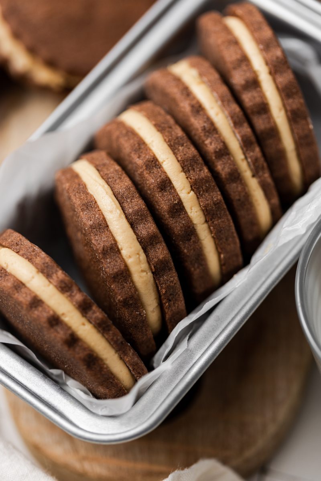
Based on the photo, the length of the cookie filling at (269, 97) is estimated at 5.8 cm.
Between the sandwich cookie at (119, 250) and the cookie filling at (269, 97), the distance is 7.0 cm.
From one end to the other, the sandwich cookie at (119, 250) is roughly 6.1 cm.
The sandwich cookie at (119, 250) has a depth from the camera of 23.3 cm.
